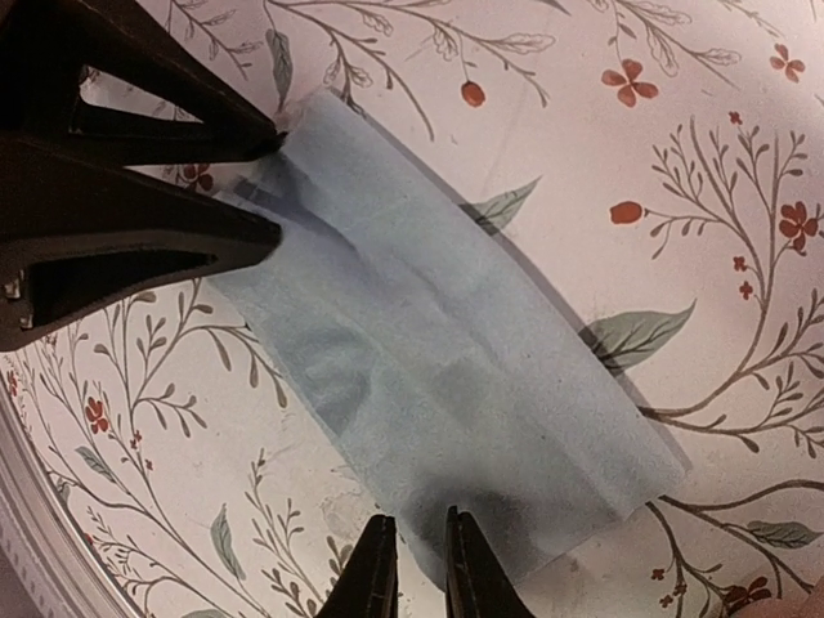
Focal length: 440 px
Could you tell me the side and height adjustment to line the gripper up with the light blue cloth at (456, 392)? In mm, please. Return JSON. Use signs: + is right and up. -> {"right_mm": 9, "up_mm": 25}
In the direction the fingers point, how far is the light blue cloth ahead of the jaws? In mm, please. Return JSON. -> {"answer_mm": 22}
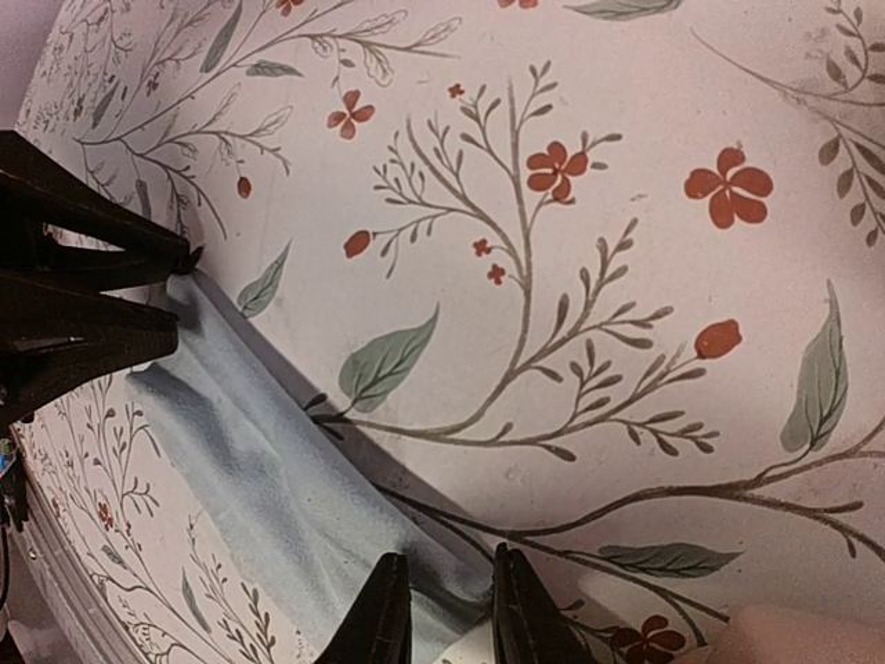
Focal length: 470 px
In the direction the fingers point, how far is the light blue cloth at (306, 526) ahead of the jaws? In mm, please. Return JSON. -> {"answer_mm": 20}
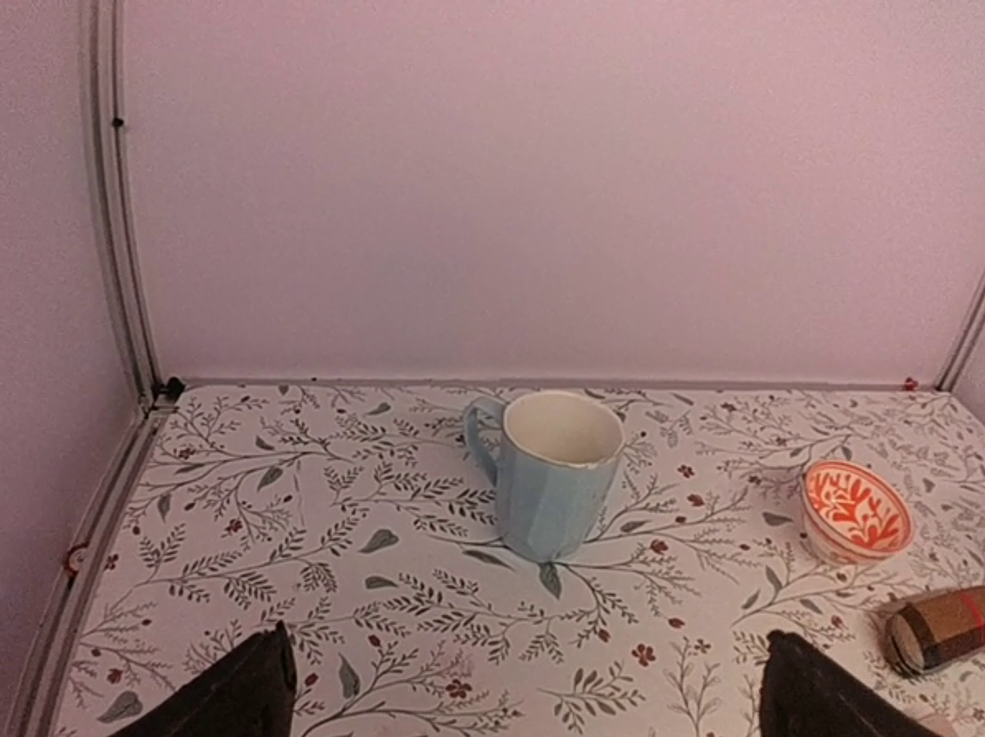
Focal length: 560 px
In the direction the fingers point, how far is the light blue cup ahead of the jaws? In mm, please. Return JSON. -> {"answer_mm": 225}
